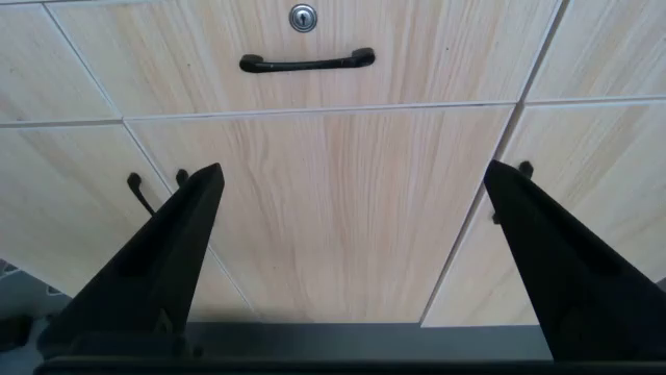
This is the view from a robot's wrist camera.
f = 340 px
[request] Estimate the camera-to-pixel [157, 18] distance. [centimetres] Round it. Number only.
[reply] 28
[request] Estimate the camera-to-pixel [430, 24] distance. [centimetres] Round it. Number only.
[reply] 29
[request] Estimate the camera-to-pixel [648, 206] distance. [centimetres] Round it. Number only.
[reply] 53
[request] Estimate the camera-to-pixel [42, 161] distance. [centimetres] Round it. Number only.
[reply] 45
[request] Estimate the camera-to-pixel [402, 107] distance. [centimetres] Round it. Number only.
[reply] 36
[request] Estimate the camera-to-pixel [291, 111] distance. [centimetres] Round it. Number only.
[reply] 36
